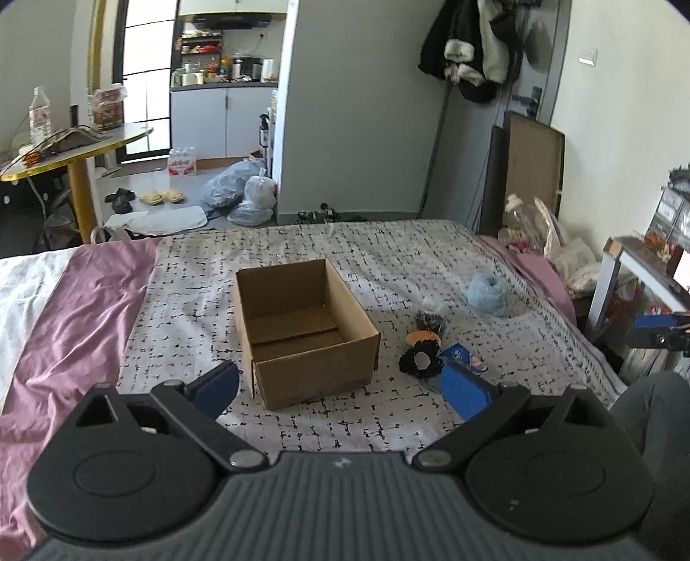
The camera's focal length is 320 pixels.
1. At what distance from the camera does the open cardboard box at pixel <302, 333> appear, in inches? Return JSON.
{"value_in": 21}
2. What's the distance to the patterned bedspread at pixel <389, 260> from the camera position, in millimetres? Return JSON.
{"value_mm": 774}
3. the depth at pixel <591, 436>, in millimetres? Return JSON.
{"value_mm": 54}
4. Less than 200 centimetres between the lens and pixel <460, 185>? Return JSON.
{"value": true}
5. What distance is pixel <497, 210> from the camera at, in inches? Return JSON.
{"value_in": 39}
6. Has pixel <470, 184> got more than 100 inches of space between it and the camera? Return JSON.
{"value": false}
